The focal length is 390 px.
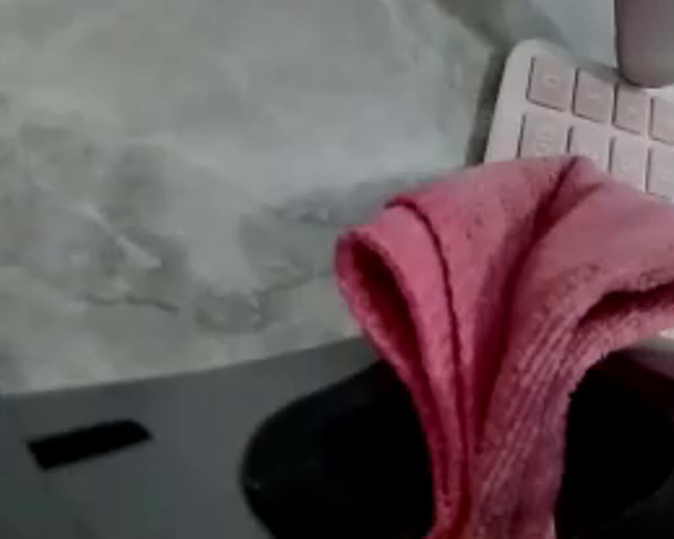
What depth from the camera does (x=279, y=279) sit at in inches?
4.76

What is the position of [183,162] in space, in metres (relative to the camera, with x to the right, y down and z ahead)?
(-0.044, -0.027, 0.115)

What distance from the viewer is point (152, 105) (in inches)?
4.41

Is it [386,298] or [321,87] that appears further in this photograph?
[321,87]

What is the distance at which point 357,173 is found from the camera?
11.8 cm

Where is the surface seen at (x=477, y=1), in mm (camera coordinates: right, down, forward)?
(43, -93, 111)

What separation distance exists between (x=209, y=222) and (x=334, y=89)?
0.170ft

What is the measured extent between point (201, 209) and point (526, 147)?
0.320ft

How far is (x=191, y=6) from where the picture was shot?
0.108m

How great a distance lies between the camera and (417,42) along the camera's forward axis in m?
0.113

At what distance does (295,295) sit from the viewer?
122 mm

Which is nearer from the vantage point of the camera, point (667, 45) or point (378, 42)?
point (667, 45)

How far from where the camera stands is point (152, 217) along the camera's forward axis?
117mm

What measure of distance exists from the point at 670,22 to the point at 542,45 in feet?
0.148

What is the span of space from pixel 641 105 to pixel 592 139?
0.091 ft

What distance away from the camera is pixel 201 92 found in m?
0.112

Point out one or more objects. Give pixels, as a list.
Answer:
- pink cloth (516, 308)
